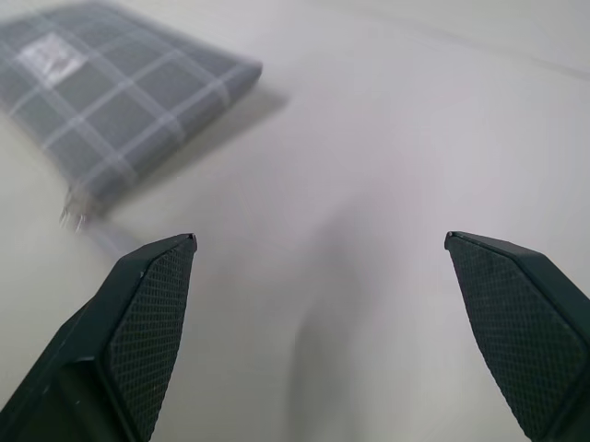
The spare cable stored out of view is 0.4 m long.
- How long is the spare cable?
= 0.4 m
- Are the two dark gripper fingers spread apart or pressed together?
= The gripper fingers are spread apart.
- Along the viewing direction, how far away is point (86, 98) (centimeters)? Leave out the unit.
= 22.5
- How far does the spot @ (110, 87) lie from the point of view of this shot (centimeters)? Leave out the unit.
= 22.9
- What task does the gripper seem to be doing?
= Possibly approaching a checked grey item
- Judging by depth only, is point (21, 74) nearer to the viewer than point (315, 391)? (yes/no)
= No
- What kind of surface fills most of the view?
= A plain, whitish flat surface
